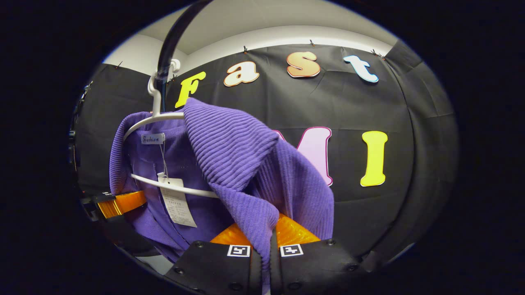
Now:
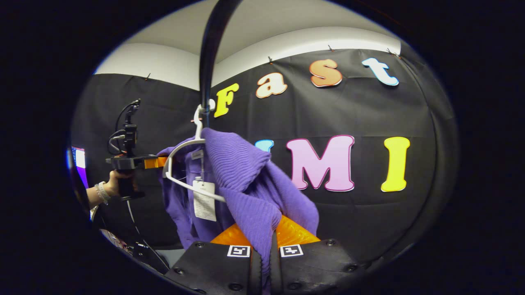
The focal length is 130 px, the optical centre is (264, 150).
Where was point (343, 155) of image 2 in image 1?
[320, 148]
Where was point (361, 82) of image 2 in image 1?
[340, 76]
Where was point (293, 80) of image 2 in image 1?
[266, 69]
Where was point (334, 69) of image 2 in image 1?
[313, 61]
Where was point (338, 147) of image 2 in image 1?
[315, 139]
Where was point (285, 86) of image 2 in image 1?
[257, 74]
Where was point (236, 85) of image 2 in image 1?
[203, 73]
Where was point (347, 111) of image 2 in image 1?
[323, 103]
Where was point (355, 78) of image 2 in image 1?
[334, 71]
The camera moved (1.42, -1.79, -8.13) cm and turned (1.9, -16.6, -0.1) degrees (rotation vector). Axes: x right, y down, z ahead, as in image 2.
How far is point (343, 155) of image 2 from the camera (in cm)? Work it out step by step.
Match in image 1: (320, 148)
Lens distortion: too large to triangulate
Depth by eye ~ 50.2 cm
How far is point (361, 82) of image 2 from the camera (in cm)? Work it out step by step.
Match in image 1: (340, 76)
Lens distortion: too large to triangulate
Depth by eye ~ 46.2 cm
